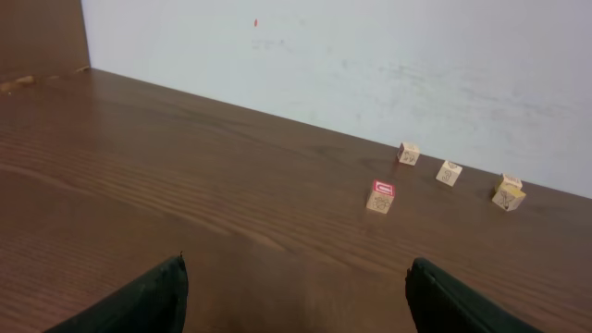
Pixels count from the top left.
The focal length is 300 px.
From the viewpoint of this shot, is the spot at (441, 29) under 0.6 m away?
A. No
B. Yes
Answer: B. Yes
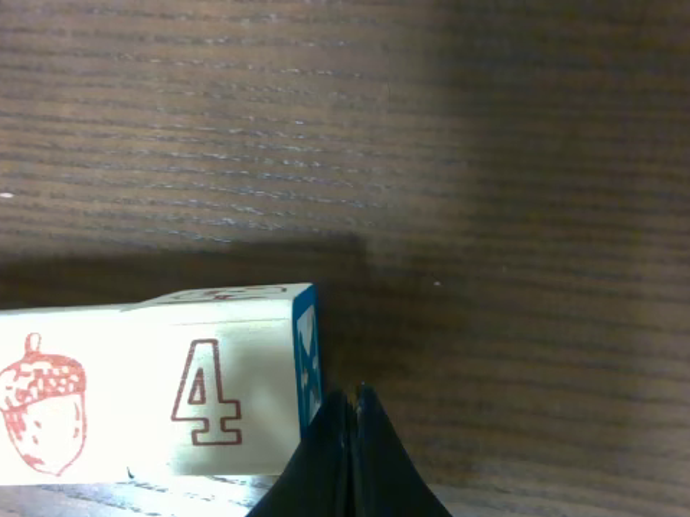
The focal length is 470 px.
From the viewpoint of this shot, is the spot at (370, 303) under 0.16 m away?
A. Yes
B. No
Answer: A. Yes
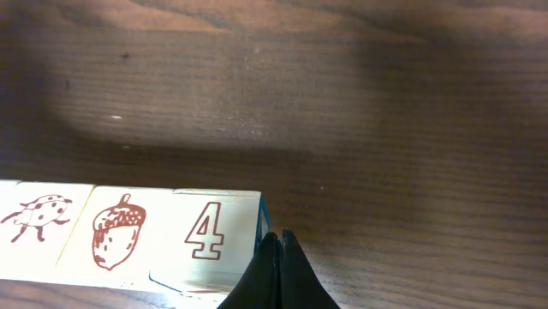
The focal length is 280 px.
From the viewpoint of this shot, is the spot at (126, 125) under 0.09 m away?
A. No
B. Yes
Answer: A. No
